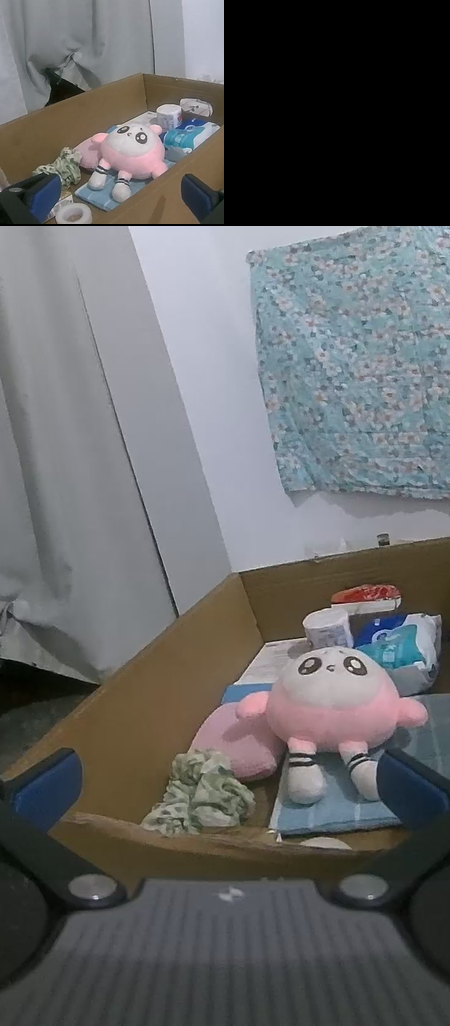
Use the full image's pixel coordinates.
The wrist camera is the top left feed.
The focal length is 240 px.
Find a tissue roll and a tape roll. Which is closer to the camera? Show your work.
Tissue roll: pixel (168, 116), depth ≈ 44.9 cm
Tape roll: pixel (74, 213), depth ≈ 31.0 cm
Comparison: 31.0 < 44.9
Answer: tape roll
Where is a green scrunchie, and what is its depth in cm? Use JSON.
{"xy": [64, 165], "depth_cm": 37.0}
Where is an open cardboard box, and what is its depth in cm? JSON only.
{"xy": [213, 150], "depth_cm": 23.8}
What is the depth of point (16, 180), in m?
0.380
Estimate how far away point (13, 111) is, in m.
1.180
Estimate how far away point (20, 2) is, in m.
1.100
